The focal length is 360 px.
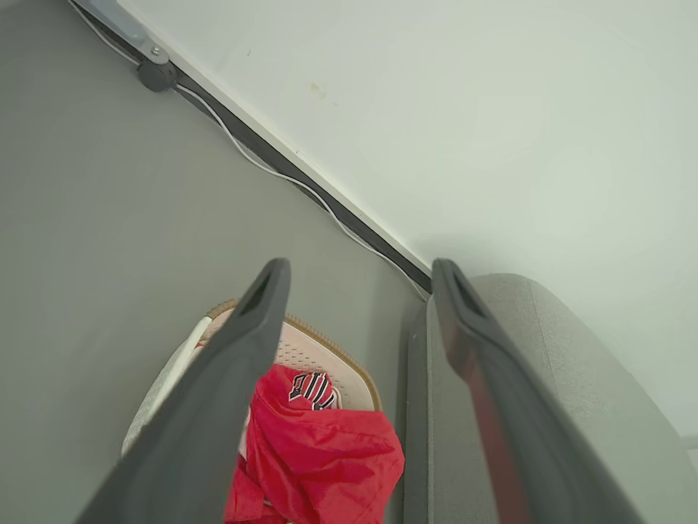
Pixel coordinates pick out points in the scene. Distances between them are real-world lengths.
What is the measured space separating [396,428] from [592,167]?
0.589 meters

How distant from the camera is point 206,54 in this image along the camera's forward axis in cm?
58.3

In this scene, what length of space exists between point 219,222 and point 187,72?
0.879 ft

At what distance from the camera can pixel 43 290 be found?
0.375 metres

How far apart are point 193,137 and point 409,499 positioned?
0.694m

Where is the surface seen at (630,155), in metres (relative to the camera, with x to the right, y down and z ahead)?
(0.459, -0.173, 0.554)

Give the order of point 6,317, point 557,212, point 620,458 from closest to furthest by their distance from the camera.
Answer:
point 6,317
point 620,458
point 557,212

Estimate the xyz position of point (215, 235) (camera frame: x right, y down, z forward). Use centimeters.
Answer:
(-21.1, -4.2, 55.9)

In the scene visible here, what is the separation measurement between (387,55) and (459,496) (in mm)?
655

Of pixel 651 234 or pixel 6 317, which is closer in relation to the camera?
pixel 6 317

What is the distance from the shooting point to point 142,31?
529 mm

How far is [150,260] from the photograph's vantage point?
1.551ft

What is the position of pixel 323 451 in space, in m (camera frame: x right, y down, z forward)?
(-0.031, 0.235, 0.441)

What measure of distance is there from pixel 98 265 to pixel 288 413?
0.299 metres

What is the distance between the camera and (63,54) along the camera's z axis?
47.3 centimetres

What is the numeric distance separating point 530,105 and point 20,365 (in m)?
0.734

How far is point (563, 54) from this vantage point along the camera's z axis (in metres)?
0.479

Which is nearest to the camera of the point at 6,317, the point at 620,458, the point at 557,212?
the point at 6,317

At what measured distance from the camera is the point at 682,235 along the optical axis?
63.1 centimetres

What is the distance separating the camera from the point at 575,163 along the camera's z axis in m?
0.588

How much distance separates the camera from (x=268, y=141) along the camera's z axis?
670 mm

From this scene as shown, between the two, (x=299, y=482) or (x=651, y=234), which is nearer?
(x=299, y=482)
